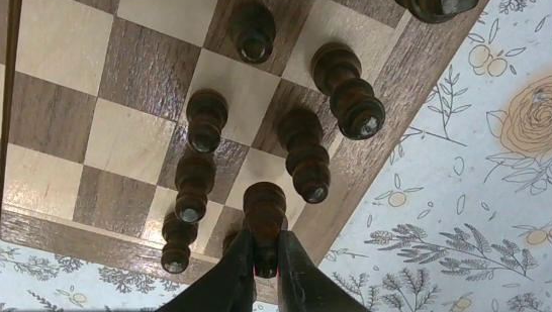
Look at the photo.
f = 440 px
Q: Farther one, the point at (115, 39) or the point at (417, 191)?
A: The point at (417, 191)
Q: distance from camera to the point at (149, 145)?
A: 17.1 cm
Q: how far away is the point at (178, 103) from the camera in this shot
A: 16.2 cm
